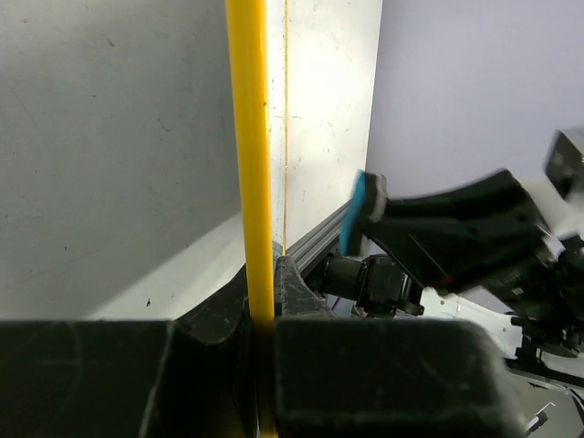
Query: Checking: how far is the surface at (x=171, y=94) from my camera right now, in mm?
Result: 224 mm
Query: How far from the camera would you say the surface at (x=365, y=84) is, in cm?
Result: 61.2 cm
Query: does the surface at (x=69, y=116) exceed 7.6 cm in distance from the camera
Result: yes
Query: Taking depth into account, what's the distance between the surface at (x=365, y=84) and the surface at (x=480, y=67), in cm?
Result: 21.9 cm
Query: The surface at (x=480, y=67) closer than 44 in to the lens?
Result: yes
